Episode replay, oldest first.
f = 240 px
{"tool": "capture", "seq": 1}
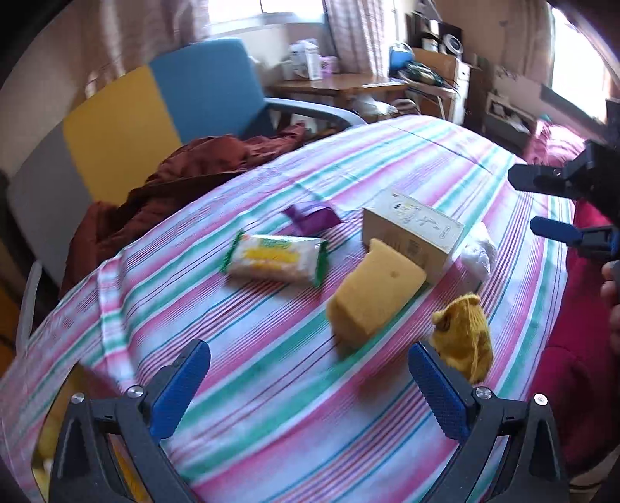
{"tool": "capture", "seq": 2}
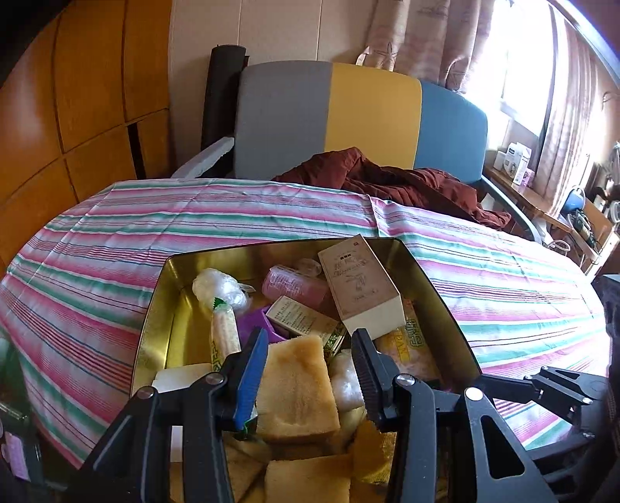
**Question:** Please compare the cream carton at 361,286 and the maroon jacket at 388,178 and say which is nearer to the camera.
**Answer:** The cream carton.

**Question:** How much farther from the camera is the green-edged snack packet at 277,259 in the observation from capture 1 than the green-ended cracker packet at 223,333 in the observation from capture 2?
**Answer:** 0.068 meters.

